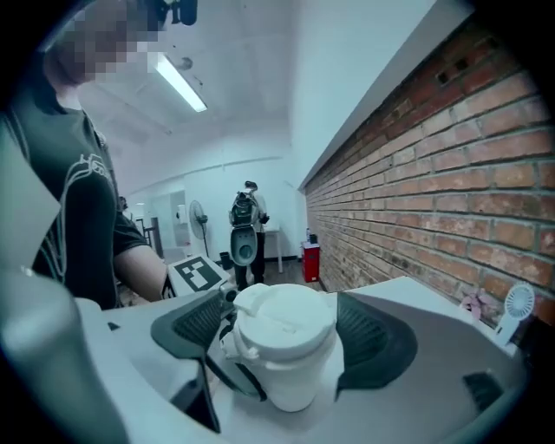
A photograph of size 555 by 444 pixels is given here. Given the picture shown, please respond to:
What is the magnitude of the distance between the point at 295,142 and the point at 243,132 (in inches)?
47.68

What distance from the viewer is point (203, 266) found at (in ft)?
0.554

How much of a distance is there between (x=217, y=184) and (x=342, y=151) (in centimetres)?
231.9

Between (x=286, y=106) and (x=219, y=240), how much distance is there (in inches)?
116.07

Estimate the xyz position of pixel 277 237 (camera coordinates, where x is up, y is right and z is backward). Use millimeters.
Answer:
(-203, -7, -2070)

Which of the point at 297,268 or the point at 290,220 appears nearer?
the point at 297,268

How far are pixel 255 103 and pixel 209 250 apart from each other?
300.9cm

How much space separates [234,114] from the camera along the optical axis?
2116mm

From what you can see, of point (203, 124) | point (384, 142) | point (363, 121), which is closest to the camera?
point (384, 142)

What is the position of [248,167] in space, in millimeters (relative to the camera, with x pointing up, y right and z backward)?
(1080, -552, -2343)

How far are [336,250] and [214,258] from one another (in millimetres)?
2410

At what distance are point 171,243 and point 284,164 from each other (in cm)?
310.8

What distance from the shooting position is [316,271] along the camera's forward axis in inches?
65.37

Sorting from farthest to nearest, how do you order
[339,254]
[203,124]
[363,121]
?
[203,124] → [339,254] → [363,121]

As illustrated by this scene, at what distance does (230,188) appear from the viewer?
2.397m

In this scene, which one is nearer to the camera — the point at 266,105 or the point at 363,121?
the point at 363,121

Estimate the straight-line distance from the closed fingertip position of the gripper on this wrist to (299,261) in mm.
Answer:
2441

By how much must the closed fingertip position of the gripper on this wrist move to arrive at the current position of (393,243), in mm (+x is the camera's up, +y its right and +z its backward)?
(-26, 494, -335)

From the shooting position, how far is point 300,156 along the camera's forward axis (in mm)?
1587

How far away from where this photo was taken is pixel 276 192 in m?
2.375

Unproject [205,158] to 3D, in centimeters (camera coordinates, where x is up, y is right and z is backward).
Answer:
(136.5, -147.2, -233.1)

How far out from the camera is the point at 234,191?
239.9 cm

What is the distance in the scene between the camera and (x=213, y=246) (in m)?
2.529

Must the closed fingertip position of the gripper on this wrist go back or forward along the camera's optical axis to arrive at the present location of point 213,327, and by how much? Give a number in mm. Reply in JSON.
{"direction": "back", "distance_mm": 38}

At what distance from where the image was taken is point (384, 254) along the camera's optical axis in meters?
0.495

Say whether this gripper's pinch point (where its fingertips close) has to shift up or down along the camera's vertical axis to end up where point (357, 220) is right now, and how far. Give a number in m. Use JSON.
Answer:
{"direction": "up", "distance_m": 0.076}
